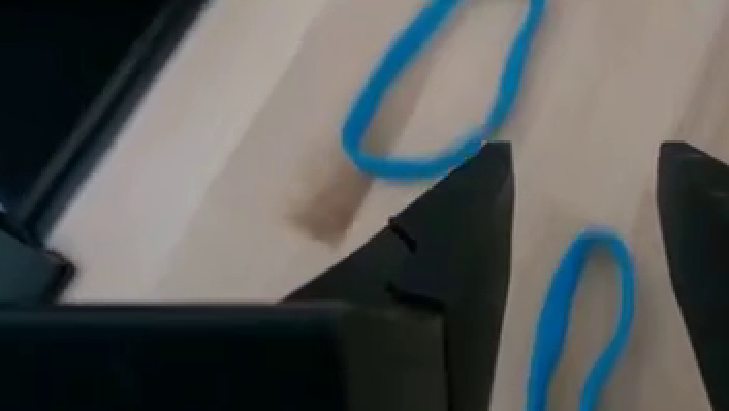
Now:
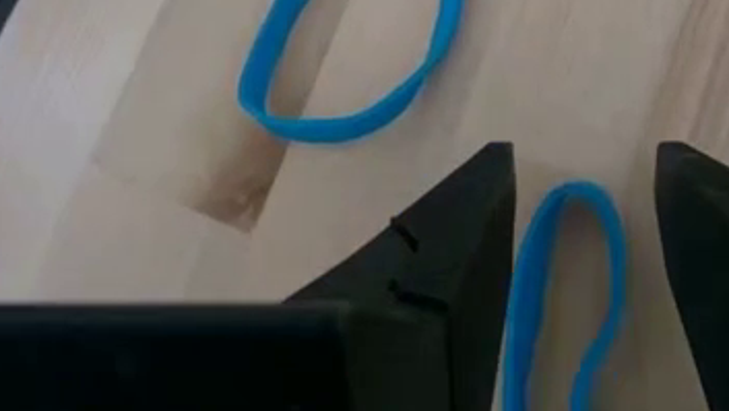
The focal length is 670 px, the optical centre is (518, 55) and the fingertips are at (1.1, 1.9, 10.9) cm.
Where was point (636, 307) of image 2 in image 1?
[638, 329]
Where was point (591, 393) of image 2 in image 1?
[597, 397]
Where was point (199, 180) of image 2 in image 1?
[302, 205]
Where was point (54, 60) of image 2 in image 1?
[198, 107]
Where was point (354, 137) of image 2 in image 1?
[424, 177]
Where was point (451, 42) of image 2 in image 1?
[508, 110]
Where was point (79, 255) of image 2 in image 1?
[199, 257]
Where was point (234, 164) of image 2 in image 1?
[330, 194]
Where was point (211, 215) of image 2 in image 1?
[309, 233]
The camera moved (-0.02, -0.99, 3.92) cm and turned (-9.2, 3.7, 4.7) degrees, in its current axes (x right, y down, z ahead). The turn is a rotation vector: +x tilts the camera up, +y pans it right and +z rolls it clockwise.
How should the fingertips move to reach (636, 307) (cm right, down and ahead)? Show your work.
Same point in image 1: (638, 329)
Lens distortion: small
Corrected for the turn = (638, 329) rotated by (9.2, -3.7, -4.7) degrees = (605, 200)
Parallax in y = 200 - 307 = -107 px
Pixels from centre = 200 - 55 = 145 px
Depth = (focal length * move down - pixels from centre * move ahead) / parallax = (670 * (-0.99) - 145 * 3.92) / (-107) = (-663.3 - 568.4) / (-107) = -1231.7 / (-107) = 11.5 cm
Right of the camera = (x - centre x) * depth / focal length = (636 - 518) * 11.5 / 670 = 2.0 cm
Down from the camera = (y - centre y) * depth / focal length = (307 - 55) * 11.5 / 670 = 4.3 cm
From the fingertips = (right, down, depth) - fingertips = (2.0, 4.3, 11.5) - (1.1, 1.9, 10.9) = (0.9, 2.4, 0.6) cm
If I closed now, would that point be between the fingertips? no
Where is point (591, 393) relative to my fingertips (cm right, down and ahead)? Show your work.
Same point in image 1: (597, 397)
Lens distortion: small
Corrected for the turn = (597, 397) rotated by (9.2, -3.7, -4.7) degrees = (571, 264)
Parallax in y = 264 - 393 = -129 px
Pixels from centre = 264 - 55 = 209 px
Depth = (focal length * move down - pixels from centre * move ahead) / parallax = (670 * (-0.99) - 209 * 3.92) / (-129) = (-663.3 - 819.28) / (-129) = -1482.58 / (-129) = 11.5 cm
Right of the camera = (x - centre x) * depth / focal length = (591 - 518) * 11.5 / 670 = 1.3 cm
Down from the camera = (y - centre y) * depth / focal length = (393 - 55) * 11.5 / 670 = 5.8 cm
From the fingertips = (right, down, depth) - fingertips = (1.3, 5.8, 11.5) - (1.1, 1.9, 10.9) = (0.2, 3.9, 0.6) cm
If I closed now, would that point be between the fingertips? no
